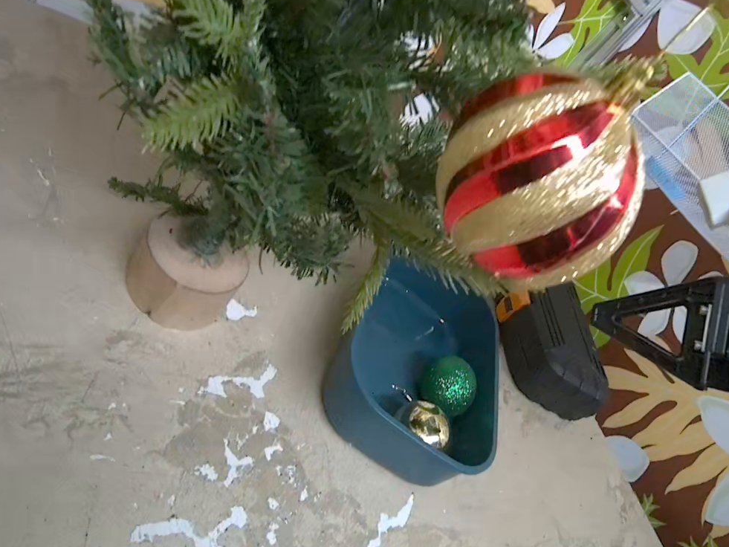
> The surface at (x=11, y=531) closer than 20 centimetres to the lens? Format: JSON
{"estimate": false}
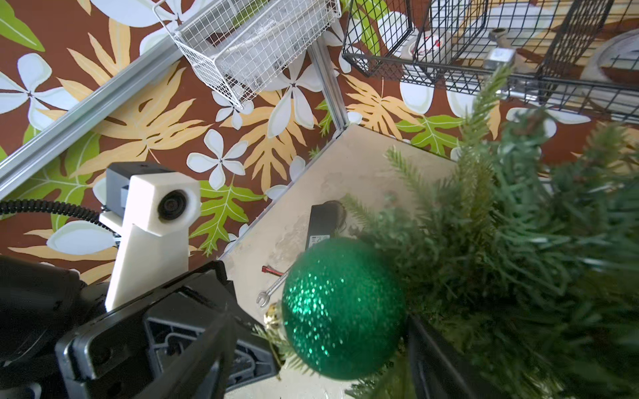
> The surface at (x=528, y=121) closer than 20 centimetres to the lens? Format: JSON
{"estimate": true}
